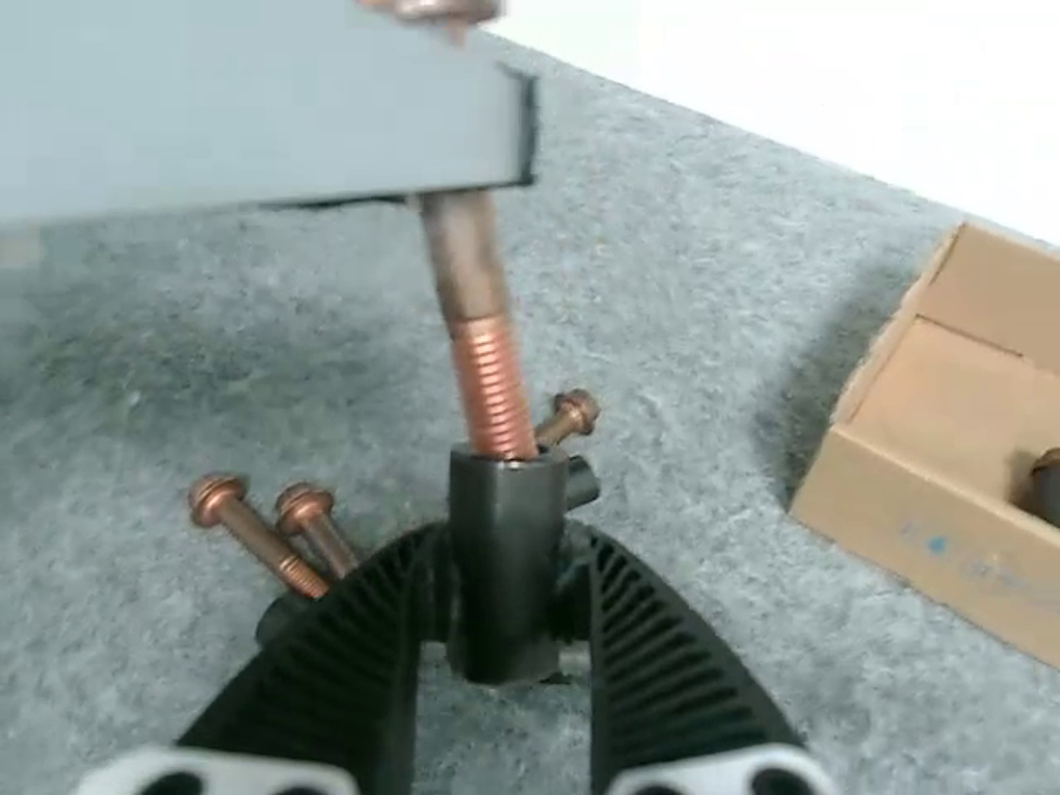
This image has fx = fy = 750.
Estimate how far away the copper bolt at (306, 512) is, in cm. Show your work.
Physical size ≈ 3.1 cm
Opposite edges: (281, 492), (352, 550)
Apparent size = √((352 − 281)² + (550 − 492)²) = 92 px
Distance = focal length × physical size ÷ apparent size = 750 × 3.1 ÷ 92 = 25.3 cm
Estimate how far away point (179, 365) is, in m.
0.306
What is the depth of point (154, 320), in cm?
32.4
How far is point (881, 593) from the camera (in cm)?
25.2
